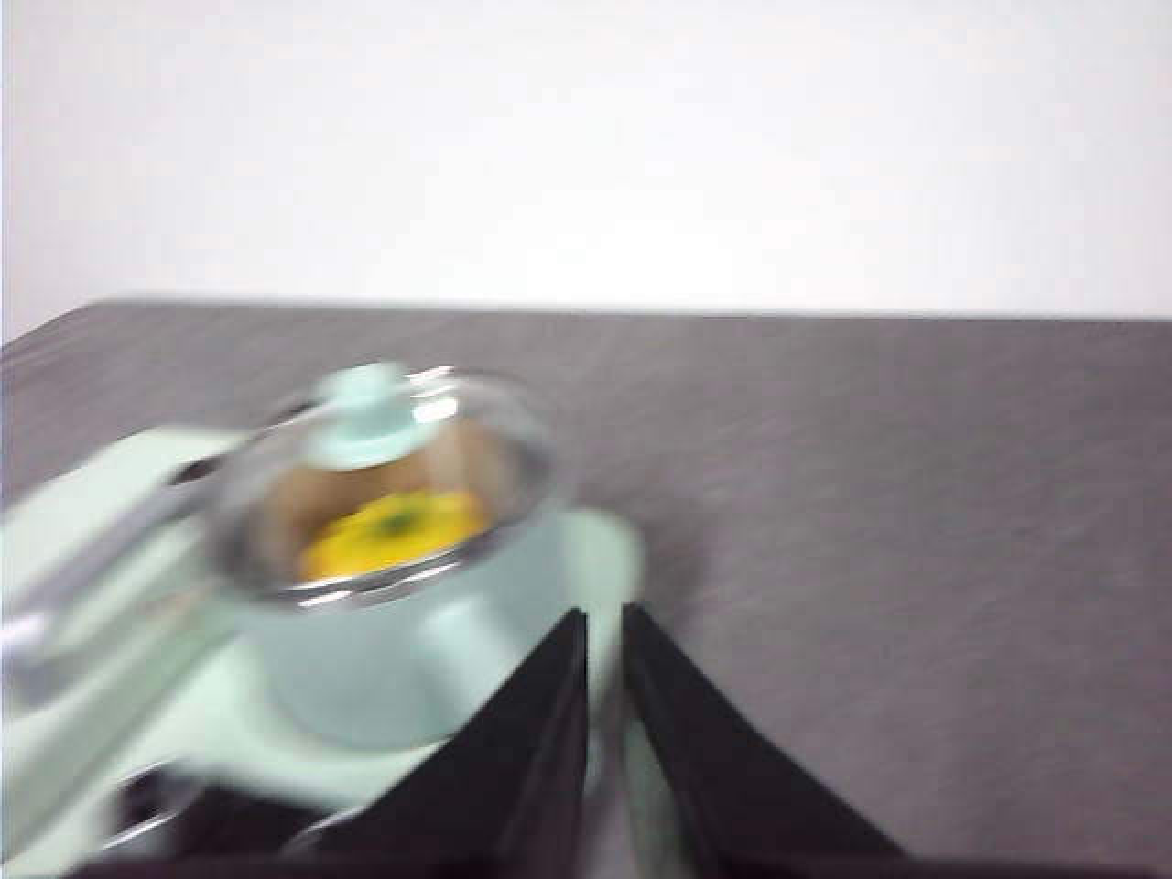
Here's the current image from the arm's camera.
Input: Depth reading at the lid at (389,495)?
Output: ~40.6 centimetres
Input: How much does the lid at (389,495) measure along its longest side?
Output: ~14.8 centimetres
